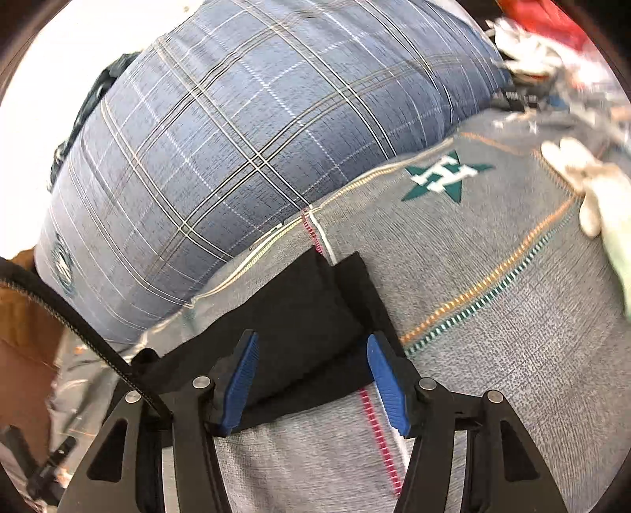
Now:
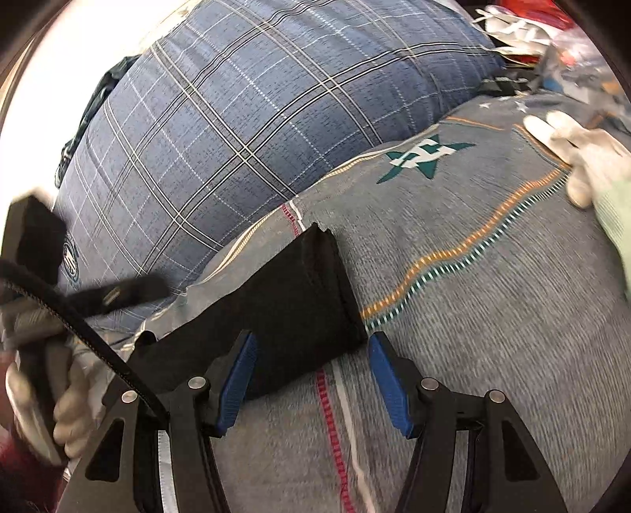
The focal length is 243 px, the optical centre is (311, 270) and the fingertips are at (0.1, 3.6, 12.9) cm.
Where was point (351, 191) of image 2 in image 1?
[374, 208]
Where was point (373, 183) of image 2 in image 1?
[397, 200]
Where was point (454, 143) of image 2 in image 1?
[474, 163]
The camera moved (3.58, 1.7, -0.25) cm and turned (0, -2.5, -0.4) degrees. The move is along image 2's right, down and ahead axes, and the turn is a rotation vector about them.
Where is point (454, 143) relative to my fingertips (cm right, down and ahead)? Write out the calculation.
Same point in image 1: (474, 163)
Lens distortion: too large to triangulate
Depth ≈ 17.9 cm
Right of the camera ≈ 13.7 cm
Down from the camera ≈ -12.2 cm
Offset = (right, down, depth) - fingertips = (13.7, -12.2, 17.9) - (0.1, 3.6, 12.9) = (13.6, -15.8, 5.0) cm
Between the fingers? no
